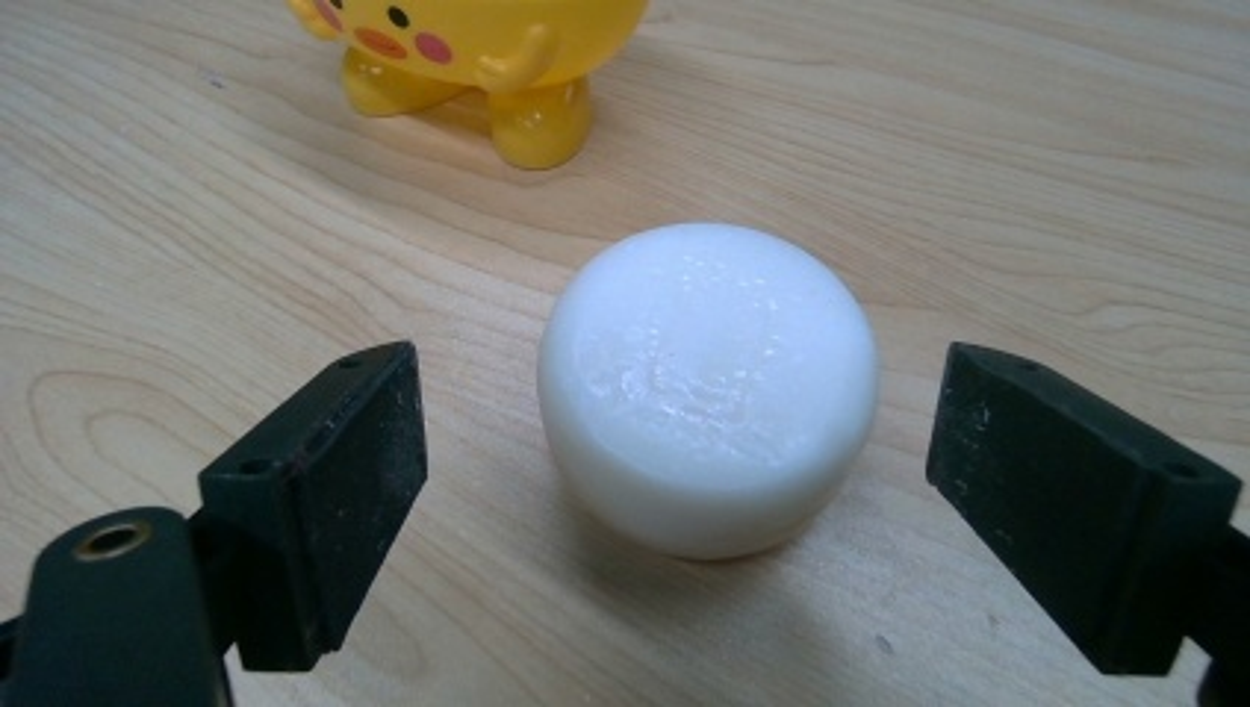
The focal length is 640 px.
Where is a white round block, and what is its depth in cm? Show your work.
Pixel: (709, 387)
Edges: (538, 391), (877, 391)
Apparent size = 877 - 538 = 339 px
Real size ≈ 6.1 cm
Depth = focal length × real size / apparent size = 640 × 6.1 / 339 = 11.5 cm
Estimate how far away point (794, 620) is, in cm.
12.6
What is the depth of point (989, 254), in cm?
17.9
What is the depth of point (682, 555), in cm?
12.0
